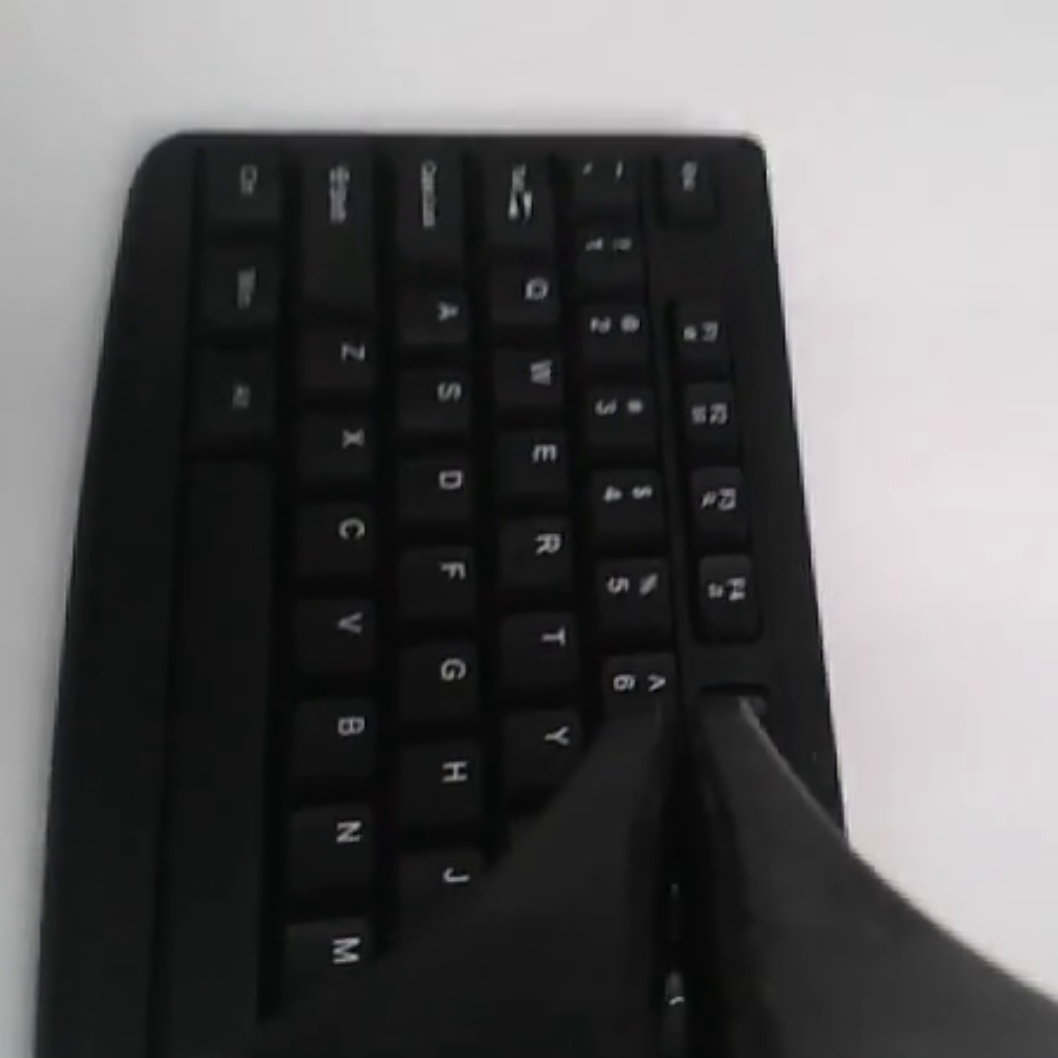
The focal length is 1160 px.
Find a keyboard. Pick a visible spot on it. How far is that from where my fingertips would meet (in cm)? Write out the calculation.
Where the fingertips would meet: pixel (679, 842), depth: about 12.0 cm
Keyboard: pixel (443, 487), depth: about 23.2 cm
Forward = object depth - fingertip depth = 23.2 - 12.0 = 11.2 cm
Right of the fingertips: about -4.6 cm
Down from the fingertips: about -3.9 cm
Distance = sqrt(forward^2 + right^2 + down^2) = sqrt(11.2^2 + (-4.6)^2 + (-3.9)^2) = 12.7 cm
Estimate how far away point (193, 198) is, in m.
0.249
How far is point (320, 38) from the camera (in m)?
0.285
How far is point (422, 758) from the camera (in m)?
0.215
